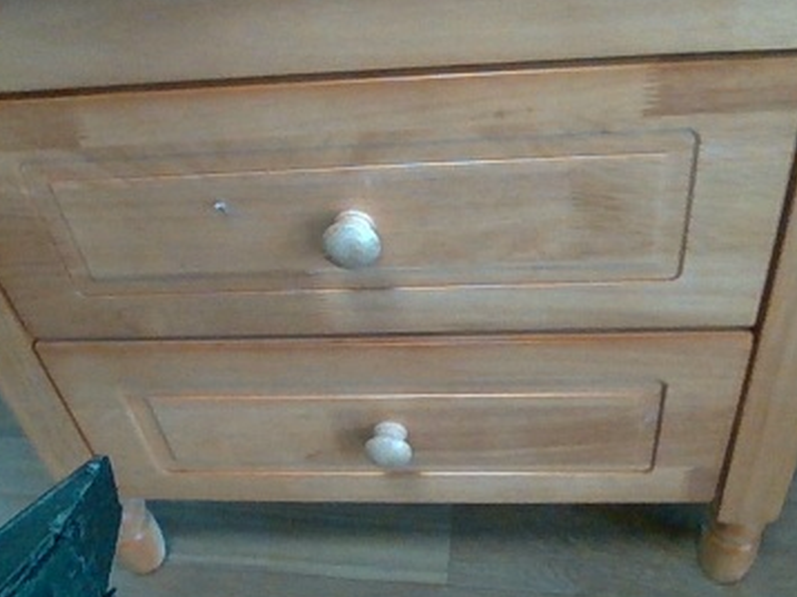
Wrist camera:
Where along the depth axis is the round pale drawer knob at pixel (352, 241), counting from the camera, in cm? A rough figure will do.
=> 38cm
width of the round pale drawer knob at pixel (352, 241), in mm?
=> 24mm
